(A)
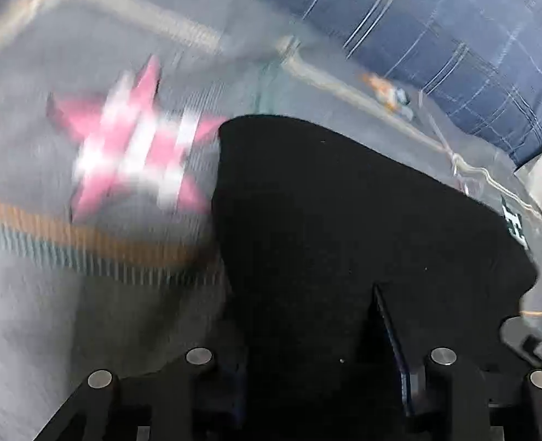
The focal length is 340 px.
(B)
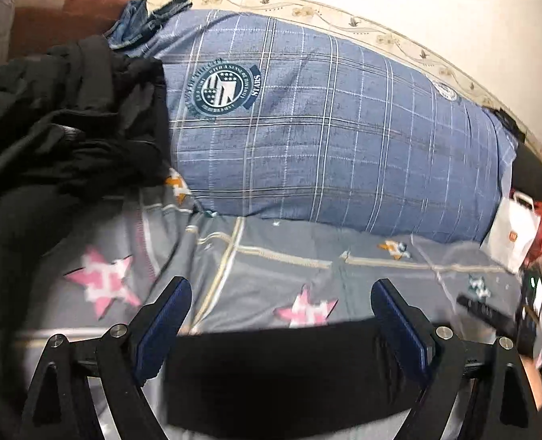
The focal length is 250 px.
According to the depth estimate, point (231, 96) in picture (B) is 47.0 centimeters from the camera.
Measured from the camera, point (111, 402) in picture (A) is 6.4 centimeters away.
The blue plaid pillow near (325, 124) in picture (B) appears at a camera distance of 50.8 centimeters.
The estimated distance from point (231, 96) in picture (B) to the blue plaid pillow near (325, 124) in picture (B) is 21.4 centimeters.
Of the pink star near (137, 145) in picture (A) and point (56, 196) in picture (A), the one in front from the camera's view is point (56, 196) in picture (A).
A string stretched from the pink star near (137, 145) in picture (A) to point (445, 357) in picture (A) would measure 17.3 centimeters.
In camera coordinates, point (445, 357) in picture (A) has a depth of 7.2 centimeters.
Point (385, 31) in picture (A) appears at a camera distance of 39.6 centimeters.
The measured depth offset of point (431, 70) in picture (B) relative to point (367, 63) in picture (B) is 17.8 centimeters.
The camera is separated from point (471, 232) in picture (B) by 64.1 centimeters.
